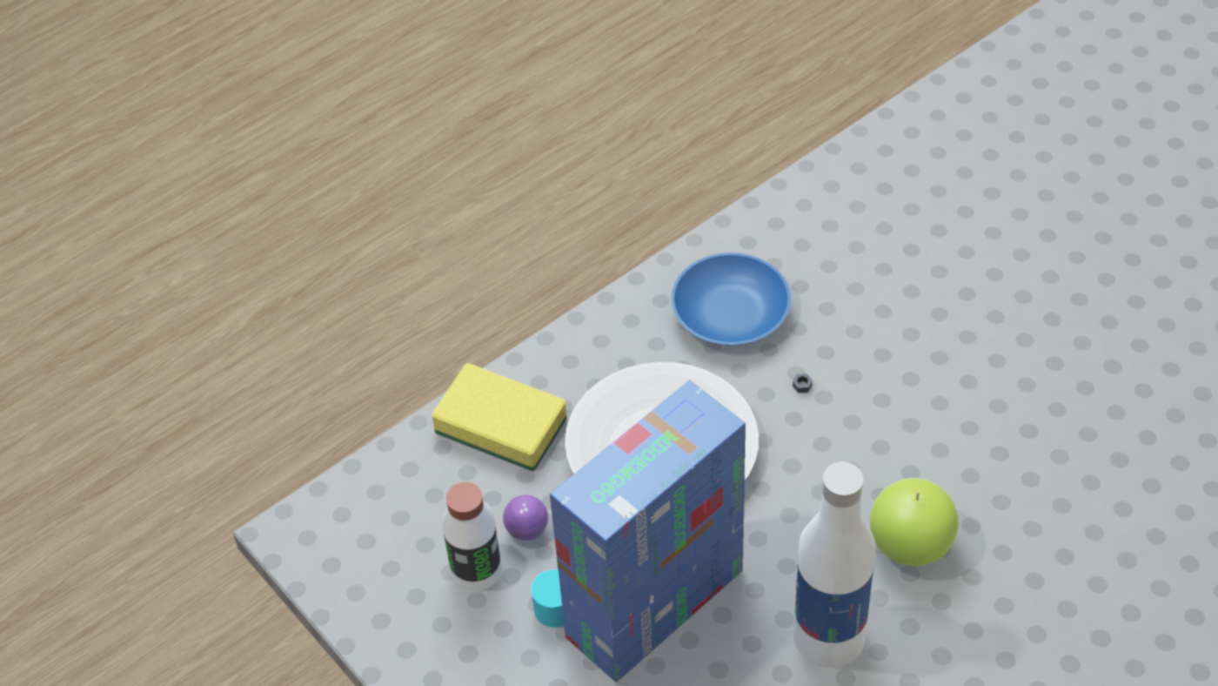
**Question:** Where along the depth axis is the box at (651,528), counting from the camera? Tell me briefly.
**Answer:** Close to 1.57 m.

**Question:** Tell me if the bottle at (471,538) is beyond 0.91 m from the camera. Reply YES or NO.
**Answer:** YES

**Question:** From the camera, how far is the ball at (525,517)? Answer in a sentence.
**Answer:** I'd estimate 1.76 m.

